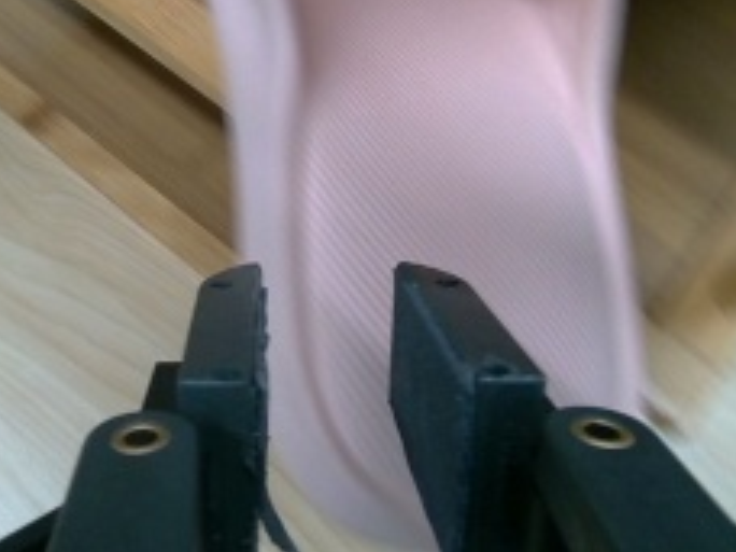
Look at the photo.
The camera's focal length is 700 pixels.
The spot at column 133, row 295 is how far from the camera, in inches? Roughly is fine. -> approximately 15in
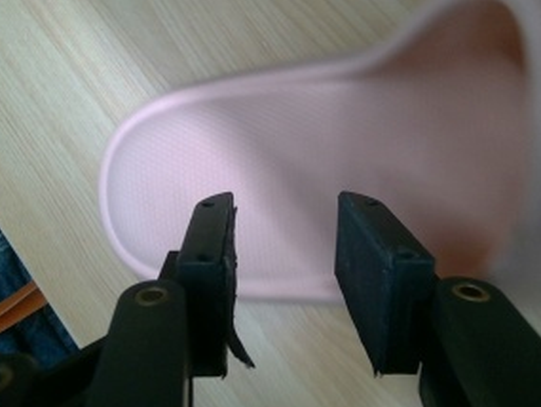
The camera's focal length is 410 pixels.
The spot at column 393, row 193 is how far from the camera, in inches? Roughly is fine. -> approximately 5in
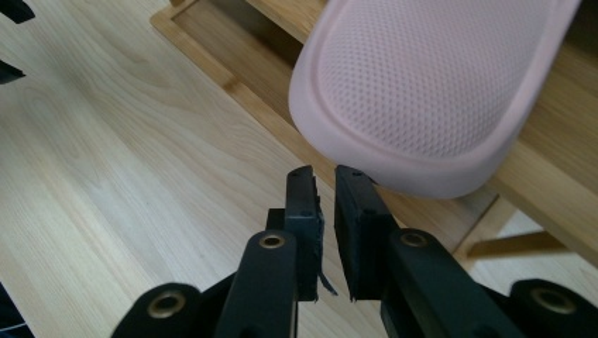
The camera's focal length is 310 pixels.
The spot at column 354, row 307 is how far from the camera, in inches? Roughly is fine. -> approximately 11in
